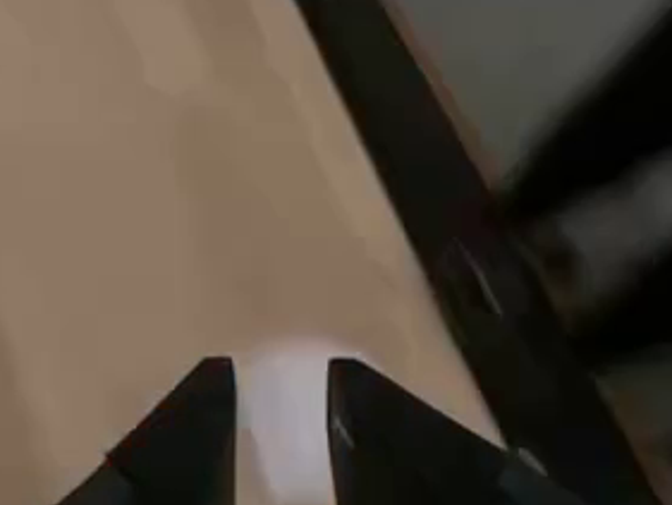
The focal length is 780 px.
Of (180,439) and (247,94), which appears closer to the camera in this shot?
(180,439)

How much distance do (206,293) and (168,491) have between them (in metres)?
0.379

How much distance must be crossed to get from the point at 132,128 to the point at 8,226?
9.5cm

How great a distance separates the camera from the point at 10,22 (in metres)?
0.450

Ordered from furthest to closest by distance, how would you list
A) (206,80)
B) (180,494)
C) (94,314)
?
(206,80) > (94,314) > (180,494)

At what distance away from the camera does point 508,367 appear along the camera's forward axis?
0.479 meters

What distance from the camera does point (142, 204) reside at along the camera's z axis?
0.442 meters

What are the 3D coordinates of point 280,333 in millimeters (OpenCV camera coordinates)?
(-33, 47, 447)

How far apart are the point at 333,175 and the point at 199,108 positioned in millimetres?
93

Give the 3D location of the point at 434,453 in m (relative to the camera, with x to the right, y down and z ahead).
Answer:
(0.009, 0.019, 0.076)

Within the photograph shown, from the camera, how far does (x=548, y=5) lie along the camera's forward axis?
165.2 centimetres

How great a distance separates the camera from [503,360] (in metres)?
0.477

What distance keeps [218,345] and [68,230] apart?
10.8 centimetres

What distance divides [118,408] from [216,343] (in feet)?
0.214

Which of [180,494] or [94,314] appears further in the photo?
[94,314]

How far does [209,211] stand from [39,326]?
4.68 inches

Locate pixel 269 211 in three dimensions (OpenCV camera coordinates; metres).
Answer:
(-0.041, -0.025, 0.467)

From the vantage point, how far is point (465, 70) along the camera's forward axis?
153.2 centimetres

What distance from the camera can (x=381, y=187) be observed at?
0.497 m

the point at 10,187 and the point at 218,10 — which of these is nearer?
the point at 10,187

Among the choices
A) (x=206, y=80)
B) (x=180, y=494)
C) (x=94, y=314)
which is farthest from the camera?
(x=206, y=80)

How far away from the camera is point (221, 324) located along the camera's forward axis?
1.433 ft

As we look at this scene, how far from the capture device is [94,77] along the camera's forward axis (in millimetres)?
457
